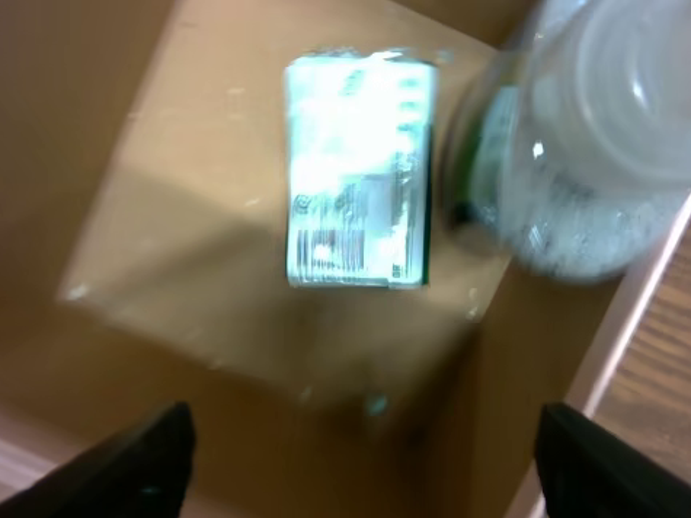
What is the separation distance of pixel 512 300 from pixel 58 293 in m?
0.198

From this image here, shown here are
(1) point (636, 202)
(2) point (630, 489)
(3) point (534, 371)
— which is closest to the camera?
(2) point (630, 489)

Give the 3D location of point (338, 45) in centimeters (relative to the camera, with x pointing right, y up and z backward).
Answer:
(-0.3, 9.3, -20.5)

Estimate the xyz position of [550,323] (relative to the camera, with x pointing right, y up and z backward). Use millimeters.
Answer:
(62, -20, -142)

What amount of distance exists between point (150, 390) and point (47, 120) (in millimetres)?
104

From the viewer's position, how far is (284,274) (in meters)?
0.214

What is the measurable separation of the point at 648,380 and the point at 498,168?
0.161m

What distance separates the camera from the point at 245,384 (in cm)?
21.6

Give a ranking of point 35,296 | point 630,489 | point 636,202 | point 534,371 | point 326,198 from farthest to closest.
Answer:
point 35,296, point 326,198, point 534,371, point 636,202, point 630,489

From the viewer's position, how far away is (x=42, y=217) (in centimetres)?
18.6

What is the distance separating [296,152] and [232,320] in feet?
0.277

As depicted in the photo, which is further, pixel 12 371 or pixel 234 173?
pixel 234 173

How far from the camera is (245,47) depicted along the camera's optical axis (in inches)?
8.14

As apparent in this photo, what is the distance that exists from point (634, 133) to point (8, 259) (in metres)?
0.203

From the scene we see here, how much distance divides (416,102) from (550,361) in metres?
0.102

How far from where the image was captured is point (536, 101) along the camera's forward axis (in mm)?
101

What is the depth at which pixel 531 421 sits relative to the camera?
127 millimetres

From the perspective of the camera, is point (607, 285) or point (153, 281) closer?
point (607, 285)

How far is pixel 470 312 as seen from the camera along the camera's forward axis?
0.212m

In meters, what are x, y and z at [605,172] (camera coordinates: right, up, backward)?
(0.053, 0.018, -0.094)

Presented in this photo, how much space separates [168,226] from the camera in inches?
8.42

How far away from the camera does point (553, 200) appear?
0.347 ft

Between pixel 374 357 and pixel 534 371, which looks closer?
pixel 534 371
